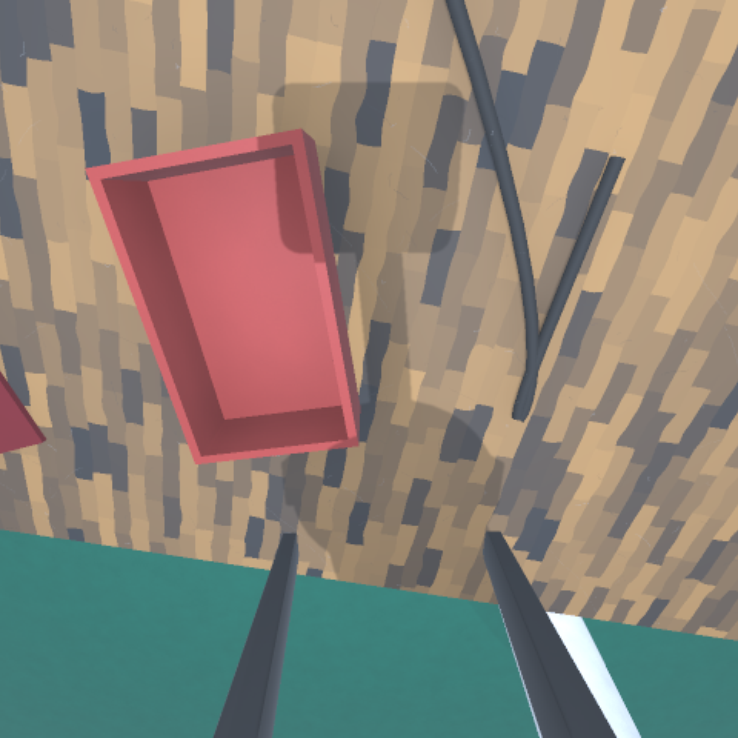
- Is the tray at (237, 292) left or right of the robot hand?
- From what I can see, left.
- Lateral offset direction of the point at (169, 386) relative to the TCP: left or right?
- Looks like left.
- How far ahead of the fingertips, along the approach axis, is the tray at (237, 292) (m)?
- Approx. 0.068 metres.
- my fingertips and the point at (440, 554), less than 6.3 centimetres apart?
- no
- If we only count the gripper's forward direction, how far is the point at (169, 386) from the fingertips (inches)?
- The point at (169, 386) is 1.5 inches ahead.
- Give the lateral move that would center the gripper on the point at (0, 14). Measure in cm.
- I'd say 13.4 centimetres left.
